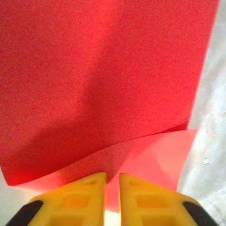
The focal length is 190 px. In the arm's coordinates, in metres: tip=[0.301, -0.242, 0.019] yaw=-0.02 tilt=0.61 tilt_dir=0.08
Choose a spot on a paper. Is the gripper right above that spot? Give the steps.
Paper: pixel (91, 85)
Where the gripper would land: (109, 178)
Gap right in the picture ≈ -0.008 m
Gap up in the picture ≈ 0.050 m
Picture right, in the arm's axes = (cos(yaw), sin(yaw)) = (cos(-0.02), sin(-0.02)) = (1.000, -0.020)
Picture up, in the arm's axes = (-sin(yaw), cos(yaw)) = (0.020, 1.000)
Move = gap right × picture right + gap up × picture up = -0.008 × (1.000, -0.020) + 0.050 × (0.020, 1.000) = (-0.007, 0.050) m
New position = tip + move = (0.301, -0.242) + (-0.007, 0.050) = (0.294, -0.192) m
Distance to move = √((-0.007)² + 0.050²) = 0.050 m
Lined up (within 0.02 m)? 0.050 ≥ 0.02, so no
